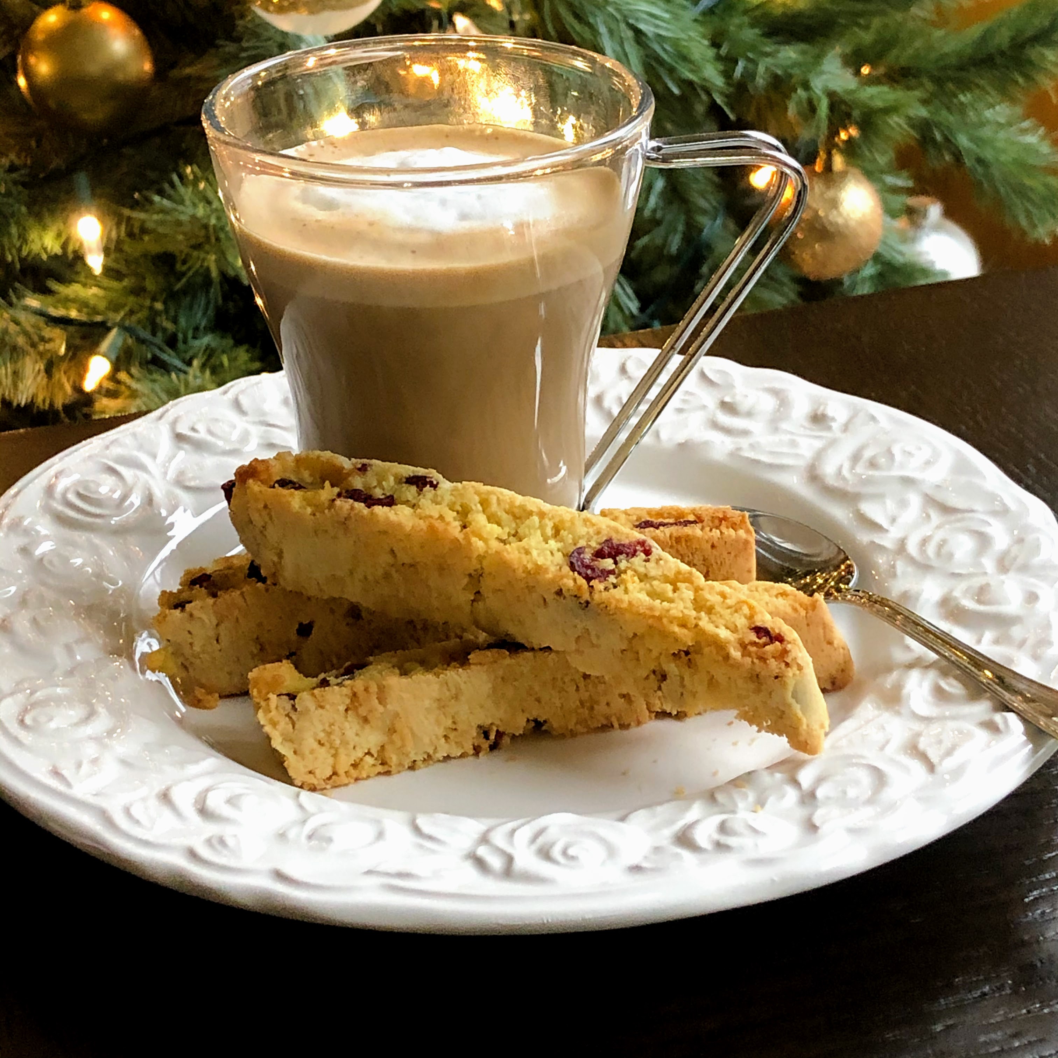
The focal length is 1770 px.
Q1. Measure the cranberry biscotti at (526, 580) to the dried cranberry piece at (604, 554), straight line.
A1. 0.6 inches

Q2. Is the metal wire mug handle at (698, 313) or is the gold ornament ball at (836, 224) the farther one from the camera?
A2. The gold ornament ball

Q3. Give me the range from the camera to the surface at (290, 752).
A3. 11.7 inches

